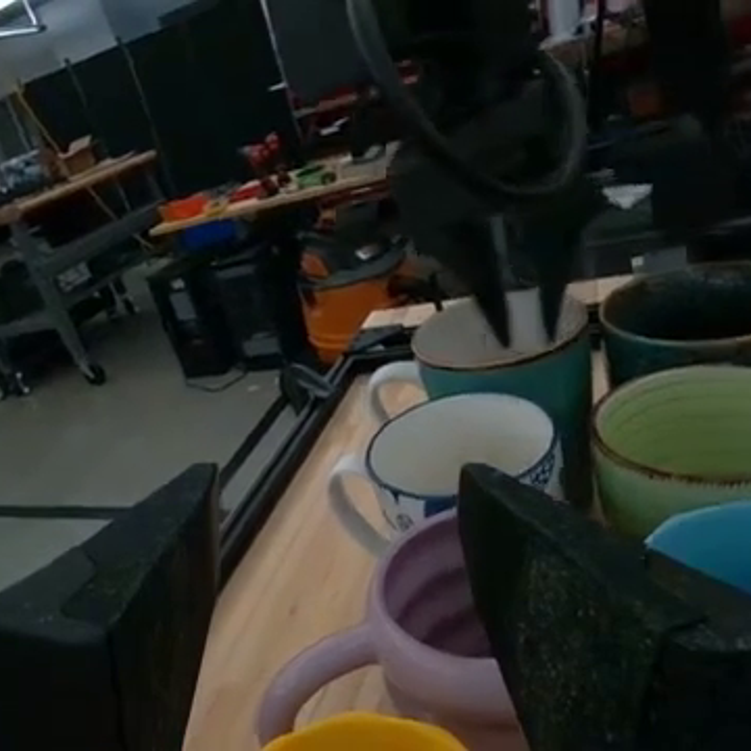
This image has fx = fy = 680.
In its own camera frame, must the tool tip rise or drop to point straight at the lavender mug near (x=407, y=645)?
(A) up
(B) down
=> (B)
What is the depth value of the lavender mug near (x=407, y=645)?
(A) 0.783 m
(B) 0.324 m
(C) 0.209 m
(D) 0.504 m
=> (C)
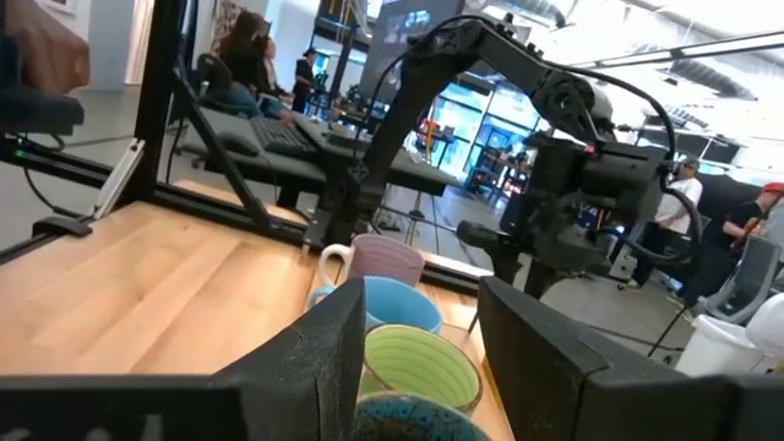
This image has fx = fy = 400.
In its own camera frame, must the tool tip rise or drop to point straight at the blue mug near (x=398, y=305)?
(A) up
(B) down
=> (B)
What is the depth value of the blue mug near (x=398, y=305)?
(A) 0.386 m
(B) 0.187 m
=> (A)
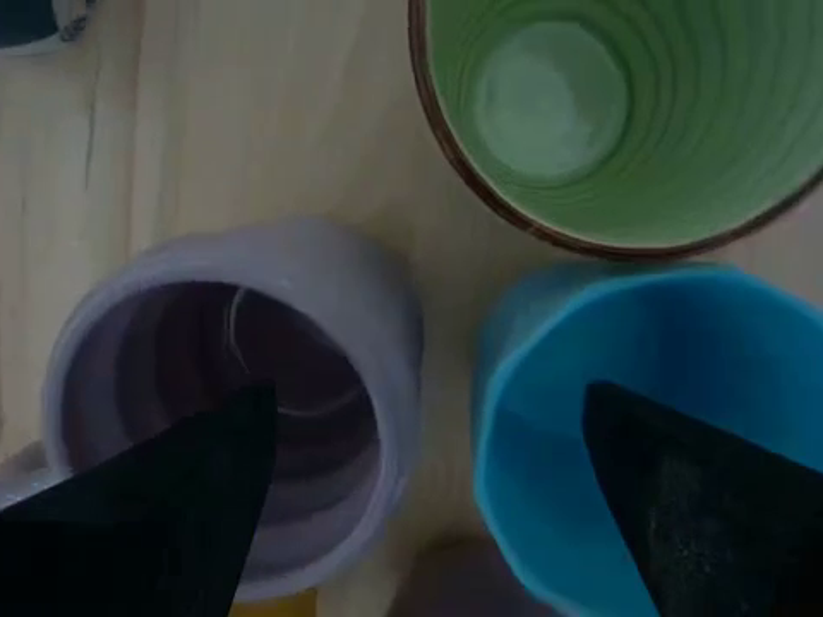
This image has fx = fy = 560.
What is the depth value of the small lavender ceramic mug near (x=271, y=328)?
(A) 0.220 m
(B) 0.531 m
(C) 0.342 m
=> (A)
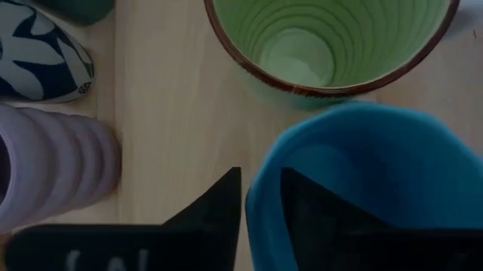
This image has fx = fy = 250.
What is the depth value of the blue mug near (x=378, y=153)?
(A) 0.170 m
(B) 0.244 m
(C) 0.351 m
(D) 0.118 m
=> (D)
